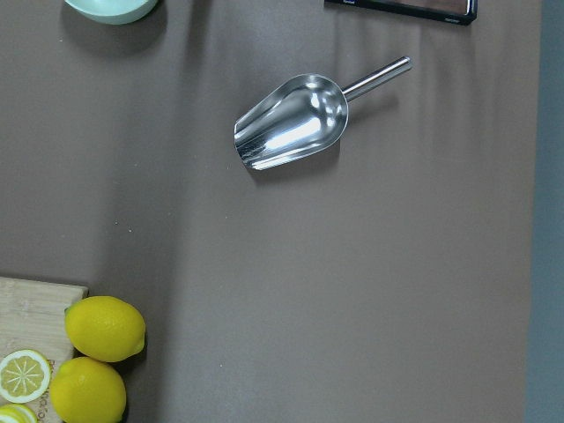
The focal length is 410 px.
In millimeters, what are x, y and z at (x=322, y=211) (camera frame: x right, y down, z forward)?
(52, 2, 527)

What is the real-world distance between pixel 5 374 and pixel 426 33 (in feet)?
2.228

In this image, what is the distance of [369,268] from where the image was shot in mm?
524

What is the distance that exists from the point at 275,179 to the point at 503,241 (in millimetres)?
315

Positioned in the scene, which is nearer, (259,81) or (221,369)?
(221,369)

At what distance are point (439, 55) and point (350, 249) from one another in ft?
0.980

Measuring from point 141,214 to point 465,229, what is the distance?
42.0cm

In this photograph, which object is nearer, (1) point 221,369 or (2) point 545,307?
(1) point 221,369

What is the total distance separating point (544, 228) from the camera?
1.802ft

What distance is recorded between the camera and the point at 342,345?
51.0 centimetres

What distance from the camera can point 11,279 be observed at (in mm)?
472

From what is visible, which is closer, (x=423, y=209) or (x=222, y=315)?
(x=222, y=315)

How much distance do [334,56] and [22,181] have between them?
0.429m

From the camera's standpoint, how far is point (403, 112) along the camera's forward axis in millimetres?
552

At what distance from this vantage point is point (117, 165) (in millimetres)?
511

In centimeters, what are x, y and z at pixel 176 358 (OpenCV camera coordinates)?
(-12.8, 17.9, 49.1)

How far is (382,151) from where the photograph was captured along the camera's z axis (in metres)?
0.543

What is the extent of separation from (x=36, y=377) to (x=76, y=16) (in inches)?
17.58

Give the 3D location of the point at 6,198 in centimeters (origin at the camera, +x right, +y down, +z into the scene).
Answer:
(-33.7, -1.4, 49.5)

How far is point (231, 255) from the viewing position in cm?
51.1

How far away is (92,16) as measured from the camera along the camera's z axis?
1.578 ft
